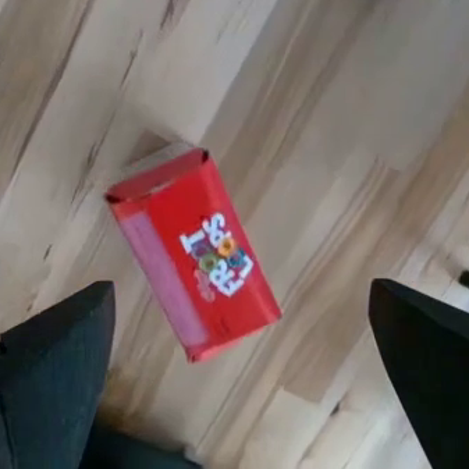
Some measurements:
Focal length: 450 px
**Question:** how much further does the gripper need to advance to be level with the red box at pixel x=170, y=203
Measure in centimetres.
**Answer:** 5.2 centimetres.

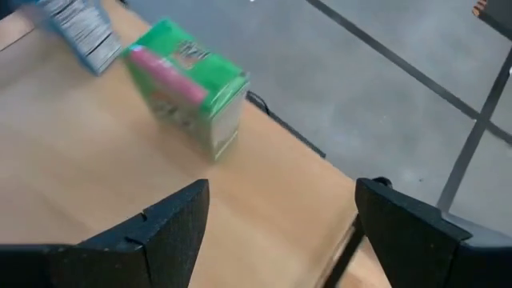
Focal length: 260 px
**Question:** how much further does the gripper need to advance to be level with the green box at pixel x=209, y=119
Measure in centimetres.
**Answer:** 6.1 centimetres.

